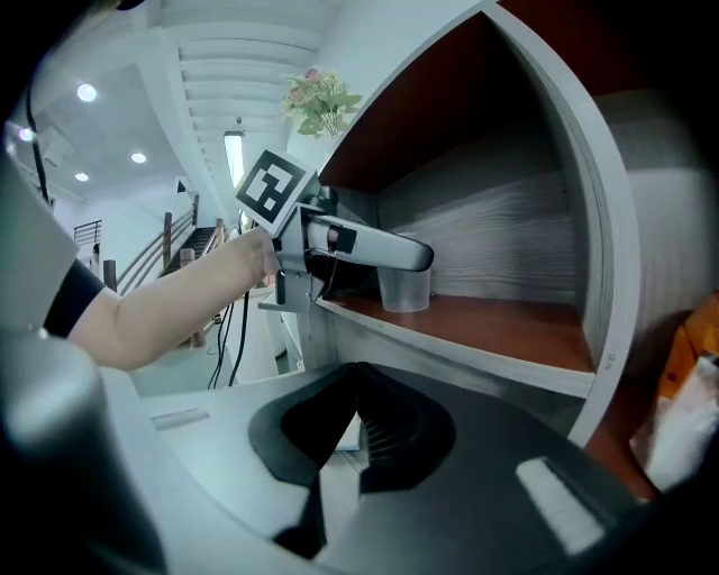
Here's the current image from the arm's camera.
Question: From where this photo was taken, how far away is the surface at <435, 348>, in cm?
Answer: 9.8

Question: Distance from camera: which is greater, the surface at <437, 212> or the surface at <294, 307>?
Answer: surface at <437, 212>

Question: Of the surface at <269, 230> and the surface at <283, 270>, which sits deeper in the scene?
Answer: surface at <283, 270>

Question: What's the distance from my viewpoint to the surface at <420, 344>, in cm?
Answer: 10.8

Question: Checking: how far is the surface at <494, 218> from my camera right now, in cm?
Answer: 15.6

